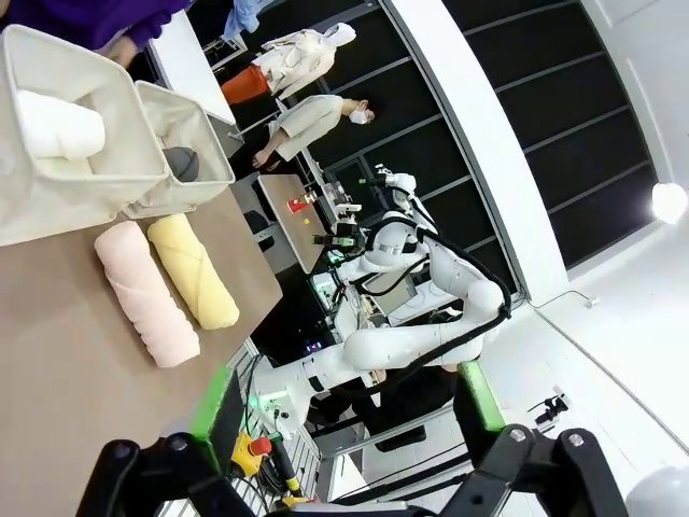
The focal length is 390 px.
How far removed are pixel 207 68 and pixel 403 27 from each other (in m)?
3.155

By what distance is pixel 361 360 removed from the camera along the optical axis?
0.929 m

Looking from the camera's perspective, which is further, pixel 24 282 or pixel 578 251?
pixel 578 251

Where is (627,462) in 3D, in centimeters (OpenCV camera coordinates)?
(175.6, 122.4, 171.4)

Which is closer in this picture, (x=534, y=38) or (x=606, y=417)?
(x=606, y=417)

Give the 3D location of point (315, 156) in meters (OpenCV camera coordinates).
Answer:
(-0.318, -1.243, 4.348)

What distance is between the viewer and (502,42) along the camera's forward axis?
140.50 inches

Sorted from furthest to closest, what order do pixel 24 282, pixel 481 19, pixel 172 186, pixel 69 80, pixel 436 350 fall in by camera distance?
1. pixel 481 19
2. pixel 436 350
3. pixel 172 186
4. pixel 69 80
5. pixel 24 282

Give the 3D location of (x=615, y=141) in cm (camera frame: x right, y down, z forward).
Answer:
(312.2, -141.8, 354.0)

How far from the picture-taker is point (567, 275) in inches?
155.79

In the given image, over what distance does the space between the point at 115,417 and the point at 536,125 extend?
4.414 meters

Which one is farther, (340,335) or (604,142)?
(604,142)

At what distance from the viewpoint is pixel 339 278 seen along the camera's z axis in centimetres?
209.7

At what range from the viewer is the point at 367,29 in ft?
12.956

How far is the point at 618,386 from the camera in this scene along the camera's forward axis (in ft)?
7.593

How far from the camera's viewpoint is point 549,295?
4.011m

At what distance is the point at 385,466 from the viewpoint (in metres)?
2.718

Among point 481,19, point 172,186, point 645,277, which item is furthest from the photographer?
point 481,19

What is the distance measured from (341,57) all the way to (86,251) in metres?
4.341

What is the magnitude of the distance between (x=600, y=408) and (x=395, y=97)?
368.2 centimetres

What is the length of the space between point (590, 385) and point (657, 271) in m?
1.651

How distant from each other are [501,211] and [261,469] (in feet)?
12.458

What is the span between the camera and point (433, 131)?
4105 mm
